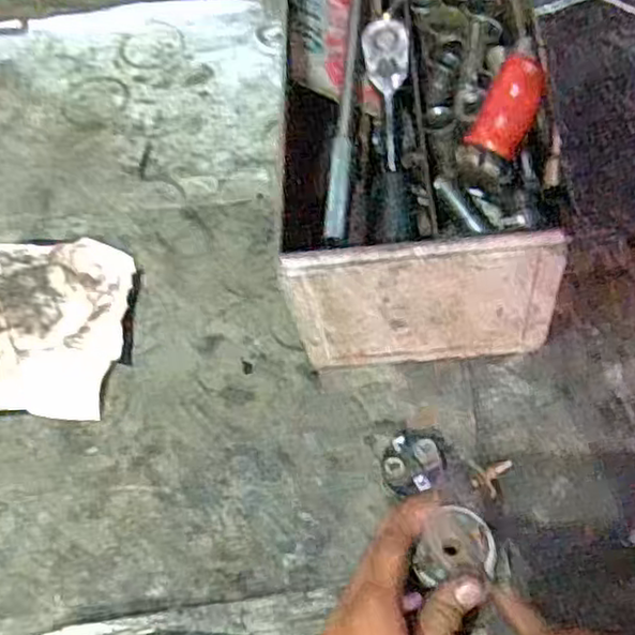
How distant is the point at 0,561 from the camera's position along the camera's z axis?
550 mm

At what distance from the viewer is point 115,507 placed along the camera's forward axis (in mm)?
554

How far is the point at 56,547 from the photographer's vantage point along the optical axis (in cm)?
54.6

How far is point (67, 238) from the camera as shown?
2.254 ft

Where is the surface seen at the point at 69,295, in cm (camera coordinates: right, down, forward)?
(-21.1, -1.8, 64.6)

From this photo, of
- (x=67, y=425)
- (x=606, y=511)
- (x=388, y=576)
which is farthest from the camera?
(x=67, y=425)

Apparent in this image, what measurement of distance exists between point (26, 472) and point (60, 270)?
0.595 feet

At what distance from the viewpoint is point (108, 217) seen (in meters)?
0.695

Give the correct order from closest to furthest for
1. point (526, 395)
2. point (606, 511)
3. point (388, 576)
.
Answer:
point (388, 576) < point (606, 511) < point (526, 395)

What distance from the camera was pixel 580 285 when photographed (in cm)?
56.0

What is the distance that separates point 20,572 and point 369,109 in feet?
1.504

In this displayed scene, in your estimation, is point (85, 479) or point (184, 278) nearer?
point (85, 479)

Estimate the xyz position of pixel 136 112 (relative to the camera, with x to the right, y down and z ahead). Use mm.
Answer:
(-181, -207, 765)

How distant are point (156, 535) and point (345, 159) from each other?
0.320 meters

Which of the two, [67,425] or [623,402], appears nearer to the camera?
[623,402]

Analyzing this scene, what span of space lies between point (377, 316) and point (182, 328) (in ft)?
0.645

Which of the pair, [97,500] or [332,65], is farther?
[332,65]

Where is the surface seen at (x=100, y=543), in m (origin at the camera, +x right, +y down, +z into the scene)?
(-0.159, 0.168, 0.541)

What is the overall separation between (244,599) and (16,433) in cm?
23.8

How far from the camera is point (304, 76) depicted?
599 millimetres

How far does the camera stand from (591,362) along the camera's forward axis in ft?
1.756

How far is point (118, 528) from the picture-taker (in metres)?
0.545

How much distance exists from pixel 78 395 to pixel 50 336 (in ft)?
0.203
